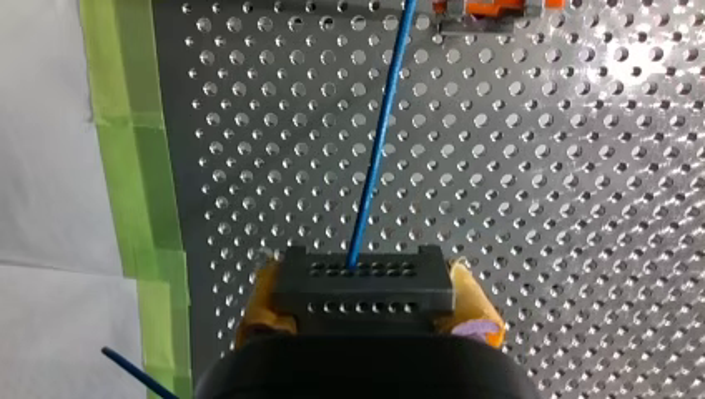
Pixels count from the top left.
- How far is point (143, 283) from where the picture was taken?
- Depth: 389 millimeters.
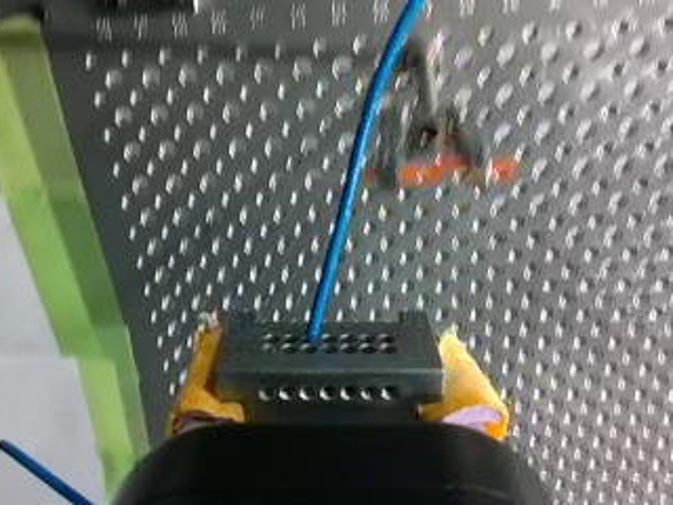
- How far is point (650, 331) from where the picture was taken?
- Depth: 374 millimeters.
